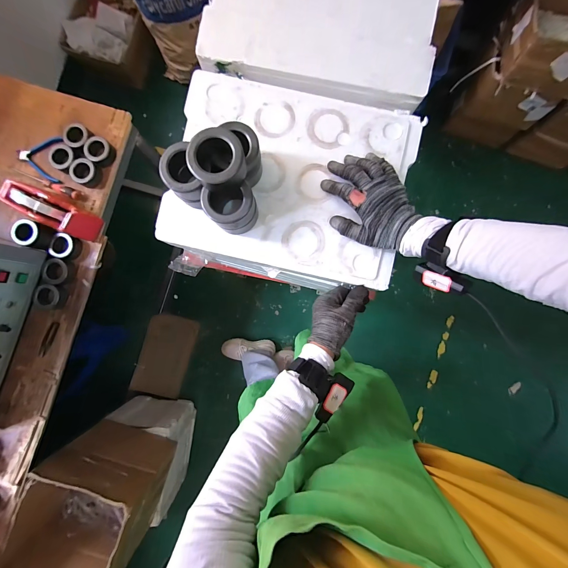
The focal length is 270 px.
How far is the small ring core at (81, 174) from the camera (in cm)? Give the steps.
Opposite edges: (68, 172), (99, 172)
Physical span ≈ 8.3 cm
Apparent span = 99 - 68 = 31 px
Distance from the camera = focal length * physical span / apparent span = 270 * 8.3 / 31 = 72.3 cm
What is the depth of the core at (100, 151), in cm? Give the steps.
Opposite edges: (82, 150), (113, 150)
Physical span ≈ 8.6 cm
Apparent span = 113 - 82 = 31 px
Distance from the camera = focal length * physical span / apparent span = 270 * 8.6 / 31 = 74.9 cm
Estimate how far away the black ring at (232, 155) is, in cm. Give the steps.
Opposite edges: (185, 157), (245, 157)
Physical span ≈ 7.5 cm
Apparent span = 245 - 185 = 60 px
Distance from the camera = focal length * physical span / apparent span = 270 * 7.5 / 60 = 33.8 cm
